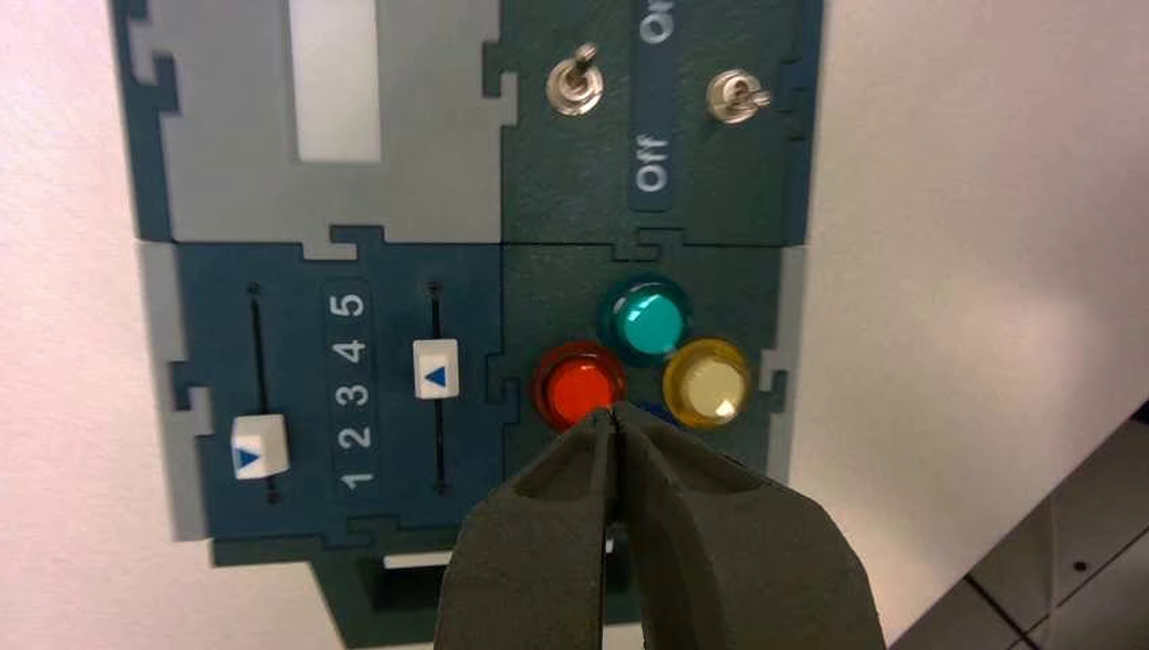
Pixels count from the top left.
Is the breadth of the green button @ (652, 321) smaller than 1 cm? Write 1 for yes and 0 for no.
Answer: 0
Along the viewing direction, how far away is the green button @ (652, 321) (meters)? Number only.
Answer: 0.196
